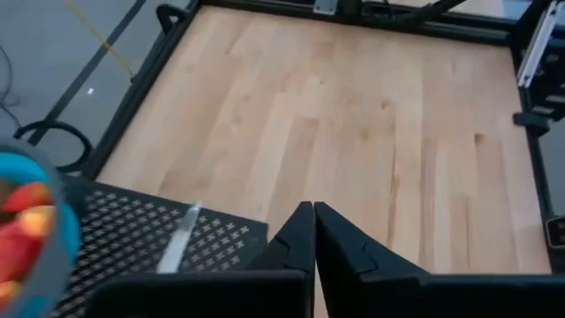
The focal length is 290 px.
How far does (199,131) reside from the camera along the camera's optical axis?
533 mm

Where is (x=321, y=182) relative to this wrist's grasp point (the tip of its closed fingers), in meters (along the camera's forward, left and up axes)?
(0.372, -0.052, -0.015)

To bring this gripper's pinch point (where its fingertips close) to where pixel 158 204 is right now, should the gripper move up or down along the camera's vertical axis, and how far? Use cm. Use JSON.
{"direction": "down", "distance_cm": 2.9}

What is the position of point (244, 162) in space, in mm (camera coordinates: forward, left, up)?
(501, 70, 0)

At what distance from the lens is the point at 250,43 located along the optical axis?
2.104 feet

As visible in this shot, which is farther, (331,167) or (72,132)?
(72,132)

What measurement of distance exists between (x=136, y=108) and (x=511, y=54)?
0.797 meters

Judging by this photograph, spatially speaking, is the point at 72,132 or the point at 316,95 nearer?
the point at 316,95

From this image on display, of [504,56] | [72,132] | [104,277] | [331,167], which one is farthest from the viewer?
[72,132]

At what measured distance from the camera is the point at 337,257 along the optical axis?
0.236 ft

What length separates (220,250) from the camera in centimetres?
29.7

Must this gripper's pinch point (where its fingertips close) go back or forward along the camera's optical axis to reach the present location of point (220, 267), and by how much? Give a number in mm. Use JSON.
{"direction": "forward", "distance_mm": 180}

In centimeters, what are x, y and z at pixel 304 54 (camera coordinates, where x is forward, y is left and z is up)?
(62.4, -4.2, 23.5)

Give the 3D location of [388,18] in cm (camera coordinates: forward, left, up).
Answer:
(64.6, -23.7, 32.8)

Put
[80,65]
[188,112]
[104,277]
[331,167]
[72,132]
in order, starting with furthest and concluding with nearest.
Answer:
1. [80,65]
2. [72,132]
3. [188,112]
4. [331,167]
5. [104,277]

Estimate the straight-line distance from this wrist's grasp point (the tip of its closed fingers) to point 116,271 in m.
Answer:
0.269

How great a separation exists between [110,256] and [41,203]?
8.1 cm

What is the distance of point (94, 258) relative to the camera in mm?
293

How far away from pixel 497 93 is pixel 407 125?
0.211 m

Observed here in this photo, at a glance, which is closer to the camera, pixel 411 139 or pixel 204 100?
pixel 411 139

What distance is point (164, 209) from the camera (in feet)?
1.045

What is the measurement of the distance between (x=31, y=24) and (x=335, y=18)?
242.7 cm

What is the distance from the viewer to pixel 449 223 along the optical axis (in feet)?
1.459

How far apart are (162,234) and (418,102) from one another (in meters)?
0.505

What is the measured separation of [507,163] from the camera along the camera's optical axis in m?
0.492

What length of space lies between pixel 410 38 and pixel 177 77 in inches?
20.47

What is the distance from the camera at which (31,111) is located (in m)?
1.637
